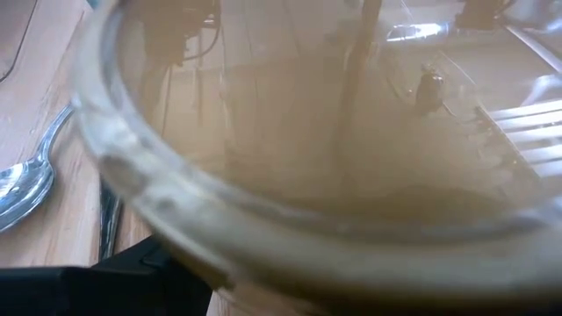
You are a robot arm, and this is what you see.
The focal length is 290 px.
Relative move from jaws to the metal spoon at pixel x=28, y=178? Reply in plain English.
That's 133mm to the left, 1mm up and 28mm forward.
